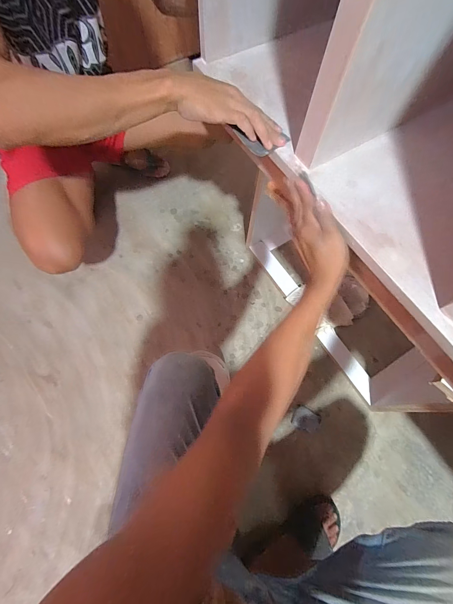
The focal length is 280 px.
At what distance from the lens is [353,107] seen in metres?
0.359

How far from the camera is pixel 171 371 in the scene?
1.358 feet

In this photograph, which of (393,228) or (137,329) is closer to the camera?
(393,228)

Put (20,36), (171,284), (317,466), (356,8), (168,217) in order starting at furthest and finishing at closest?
(168,217), (171,284), (317,466), (20,36), (356,8)

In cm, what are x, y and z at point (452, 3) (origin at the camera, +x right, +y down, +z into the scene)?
(25.0, -33.1, 30.9)

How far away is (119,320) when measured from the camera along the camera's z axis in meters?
0.826

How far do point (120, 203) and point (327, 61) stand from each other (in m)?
0.838

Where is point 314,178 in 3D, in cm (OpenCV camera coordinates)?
(13.0, -18.2, 41.2)

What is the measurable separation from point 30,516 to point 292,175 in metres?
0.934

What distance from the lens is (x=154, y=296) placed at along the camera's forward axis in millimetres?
862

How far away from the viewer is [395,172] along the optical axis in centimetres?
41.9

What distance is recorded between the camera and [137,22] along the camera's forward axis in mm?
1074

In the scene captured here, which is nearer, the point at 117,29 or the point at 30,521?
the point at 30,521

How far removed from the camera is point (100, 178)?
942 millimetres

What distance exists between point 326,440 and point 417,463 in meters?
0.237

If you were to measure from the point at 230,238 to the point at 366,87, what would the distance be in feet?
2.078

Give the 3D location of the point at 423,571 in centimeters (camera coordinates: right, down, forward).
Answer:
(25.0, 34.2, 35.5)

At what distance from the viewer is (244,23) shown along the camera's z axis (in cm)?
49.2

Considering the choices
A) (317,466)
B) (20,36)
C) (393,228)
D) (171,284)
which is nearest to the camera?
(393,228)

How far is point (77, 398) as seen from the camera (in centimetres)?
75.0

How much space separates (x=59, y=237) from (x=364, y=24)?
0.588m

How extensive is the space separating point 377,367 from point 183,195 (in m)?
0.853

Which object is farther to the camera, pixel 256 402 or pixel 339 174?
pixel 339 174
